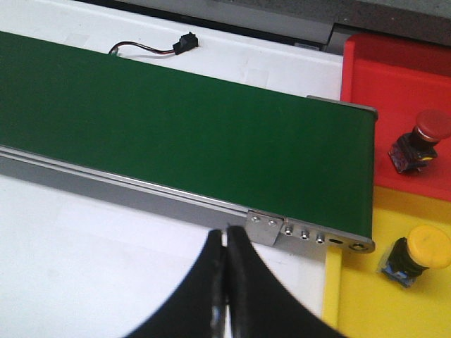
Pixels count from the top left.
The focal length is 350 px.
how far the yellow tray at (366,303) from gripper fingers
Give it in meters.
I estimate 0.280 meters.
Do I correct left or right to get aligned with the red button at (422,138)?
From what I can see, right.
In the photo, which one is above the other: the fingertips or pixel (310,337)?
The fingertips appear above pixel (310,337) in the photo.
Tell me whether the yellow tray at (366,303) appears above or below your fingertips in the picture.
In the picture, the yellow tray at (366,303) is below the fingertips.
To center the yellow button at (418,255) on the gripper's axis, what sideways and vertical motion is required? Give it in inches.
It's 6.2 inches right and 4.1 inches down.
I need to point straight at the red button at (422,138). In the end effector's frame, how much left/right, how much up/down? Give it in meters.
Go 0.205 meters right and 0.037 meters down.
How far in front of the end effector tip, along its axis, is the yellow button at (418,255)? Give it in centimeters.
14.9 centimeters ahead.
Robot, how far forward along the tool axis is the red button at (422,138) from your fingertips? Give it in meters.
It's 0.258 meters.
